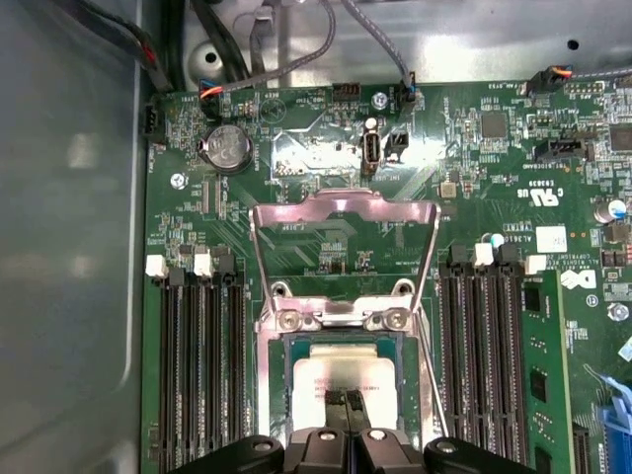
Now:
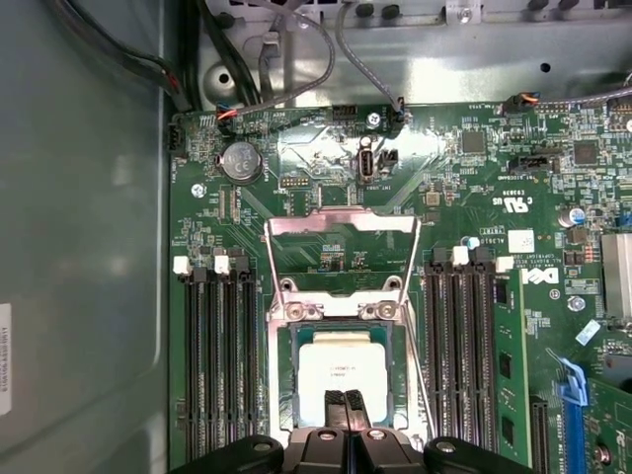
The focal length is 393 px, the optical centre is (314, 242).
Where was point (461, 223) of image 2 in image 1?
[481, 218]
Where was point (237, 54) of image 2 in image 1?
[226, 32]
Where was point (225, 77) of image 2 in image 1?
[212, 56]
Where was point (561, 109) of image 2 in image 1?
[594, 88]
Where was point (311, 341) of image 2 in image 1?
[307, 355]
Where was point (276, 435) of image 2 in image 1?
hidden
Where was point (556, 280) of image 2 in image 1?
[593, 285]
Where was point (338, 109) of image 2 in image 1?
[339, 88]
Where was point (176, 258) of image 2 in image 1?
[149, 257]
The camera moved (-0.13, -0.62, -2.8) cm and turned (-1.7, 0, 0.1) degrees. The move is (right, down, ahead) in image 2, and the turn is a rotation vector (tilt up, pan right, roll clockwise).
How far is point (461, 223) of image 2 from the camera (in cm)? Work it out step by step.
In image 1: (481, 218)
Lens distortion: small
With the camera's turn undone = (481, 218) rotated by (1.7, 0, -0.1) degrees = (481, 206)
Parallax in x = 481 − 461 = 20 px
Pixels from centre = 481 − 314 = 167 px
Depth = (focal length × move right − pixels from centre × move ahead) / parallax = (393 × (-0.13) − 167 × (-2.8)) / 20 = (-51.09 − (-467.6)) / 20 = 416.51 / 20 = 20.8 cm
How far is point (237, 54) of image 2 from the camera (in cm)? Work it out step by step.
In image 1: (226, 32)
Lens distortion: small
With the camera's turn undone = (226, 32) rotated by (1.7, 0, -0.1) degrees = (224, 17)
Parallax in y = 17 − 54 = -37 px
Pixels from centre = 17 − 242 = -225 px
Depth = (focal length × move down − pixels from centre × move ahead) / parallax = (393 × (-0.62) − (-225) × (-2.8)) / (-37) = (-243.66 − 630) / (-37) = -873.66 / (-37) = 23.6 cm
